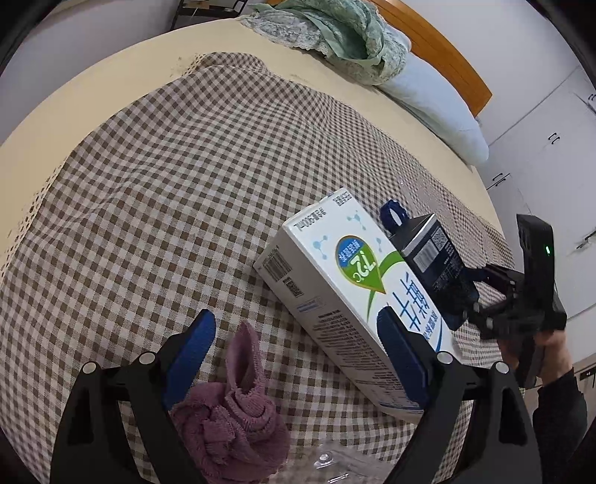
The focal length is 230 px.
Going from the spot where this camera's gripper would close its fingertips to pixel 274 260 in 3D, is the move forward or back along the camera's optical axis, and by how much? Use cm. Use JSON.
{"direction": "forward", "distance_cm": 2.4}

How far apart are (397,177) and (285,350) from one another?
35.2 cm

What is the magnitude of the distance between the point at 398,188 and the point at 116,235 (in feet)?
1.29

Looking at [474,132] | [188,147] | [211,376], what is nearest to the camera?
[211,376]

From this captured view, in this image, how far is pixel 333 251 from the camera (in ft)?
0.46

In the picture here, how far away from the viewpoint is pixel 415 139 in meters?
0.61

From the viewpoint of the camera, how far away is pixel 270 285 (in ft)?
0.57

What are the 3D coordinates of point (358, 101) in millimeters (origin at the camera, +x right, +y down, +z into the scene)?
(165, -392, 496)

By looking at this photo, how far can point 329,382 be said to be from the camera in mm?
167

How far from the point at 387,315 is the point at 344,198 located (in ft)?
0.32

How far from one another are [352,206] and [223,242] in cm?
10.4

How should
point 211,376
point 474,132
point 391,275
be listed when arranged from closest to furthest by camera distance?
1. point 211,376
2. point 391,275
3. point 474,132

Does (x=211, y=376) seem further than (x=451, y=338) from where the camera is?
No

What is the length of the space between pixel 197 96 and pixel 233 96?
0.05 m

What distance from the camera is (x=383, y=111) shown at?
1.886 ft

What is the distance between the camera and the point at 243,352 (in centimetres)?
13.2

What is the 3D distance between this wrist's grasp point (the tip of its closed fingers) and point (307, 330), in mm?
53

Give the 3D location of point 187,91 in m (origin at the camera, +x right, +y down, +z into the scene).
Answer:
(-0.130, -0.192, 0.206)

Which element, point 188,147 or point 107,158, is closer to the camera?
point 107,158

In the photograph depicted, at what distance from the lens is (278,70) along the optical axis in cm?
38.4

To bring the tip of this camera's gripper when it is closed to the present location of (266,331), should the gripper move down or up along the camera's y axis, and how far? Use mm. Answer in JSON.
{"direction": "down", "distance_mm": 25}

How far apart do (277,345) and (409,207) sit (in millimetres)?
315

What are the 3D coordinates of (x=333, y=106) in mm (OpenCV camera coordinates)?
(76, -287, 387)

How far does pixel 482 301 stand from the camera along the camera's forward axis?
401mm

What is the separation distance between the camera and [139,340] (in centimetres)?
11.8

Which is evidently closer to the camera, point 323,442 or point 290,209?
point 323,442

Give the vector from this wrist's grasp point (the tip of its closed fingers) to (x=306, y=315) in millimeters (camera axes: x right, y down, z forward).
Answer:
(8, 12, 33)
